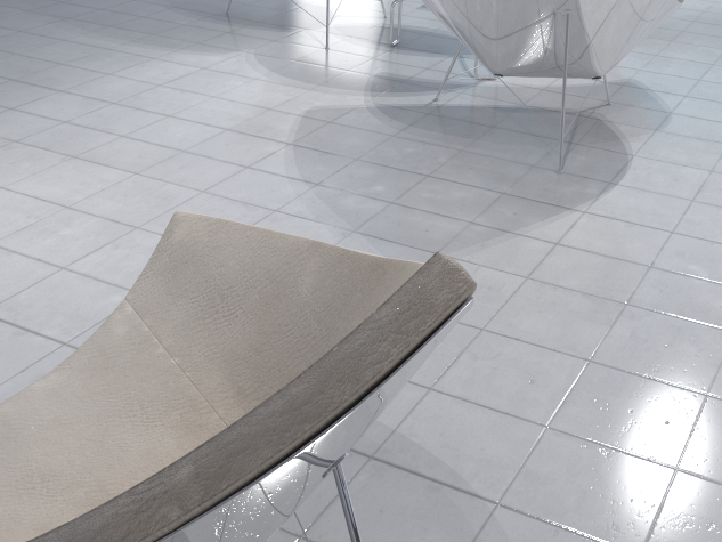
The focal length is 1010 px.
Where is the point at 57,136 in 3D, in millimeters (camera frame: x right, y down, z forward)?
(-996, -442, 3307)

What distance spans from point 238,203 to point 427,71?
151 centimetres

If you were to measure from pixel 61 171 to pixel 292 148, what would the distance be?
73cm

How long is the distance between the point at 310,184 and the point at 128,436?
1647 mm

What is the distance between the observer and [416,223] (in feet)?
9.18

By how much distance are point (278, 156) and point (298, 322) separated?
1745 millimetres

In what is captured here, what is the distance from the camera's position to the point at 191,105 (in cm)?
363

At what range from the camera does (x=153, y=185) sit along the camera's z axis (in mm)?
2972

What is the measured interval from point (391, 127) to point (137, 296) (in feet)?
6.49

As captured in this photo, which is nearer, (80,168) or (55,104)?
(80,168)

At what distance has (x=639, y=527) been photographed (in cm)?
174

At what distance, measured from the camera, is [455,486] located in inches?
71.5

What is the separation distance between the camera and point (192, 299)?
162cm

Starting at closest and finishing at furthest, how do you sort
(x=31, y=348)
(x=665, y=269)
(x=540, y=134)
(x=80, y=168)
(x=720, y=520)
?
(x=720, y=520) < (x=31, y=348) < (x=665, y=269) < (x=80, y=168) < (x=540, y=134)

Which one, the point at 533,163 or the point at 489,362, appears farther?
the point at 533,163

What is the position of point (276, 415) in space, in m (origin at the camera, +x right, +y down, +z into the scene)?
(-0.07, 0.13, 0.89)

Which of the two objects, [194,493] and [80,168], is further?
[80,168]

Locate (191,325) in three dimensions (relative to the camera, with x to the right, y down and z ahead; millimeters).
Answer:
(-267, 85, 1593)

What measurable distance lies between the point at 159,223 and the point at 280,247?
122cm

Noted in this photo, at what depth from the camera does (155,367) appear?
1.55 metres

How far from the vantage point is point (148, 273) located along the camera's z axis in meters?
1.66

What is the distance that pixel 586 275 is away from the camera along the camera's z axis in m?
2.55

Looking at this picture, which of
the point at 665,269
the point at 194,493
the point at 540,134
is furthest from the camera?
the point at 540,134
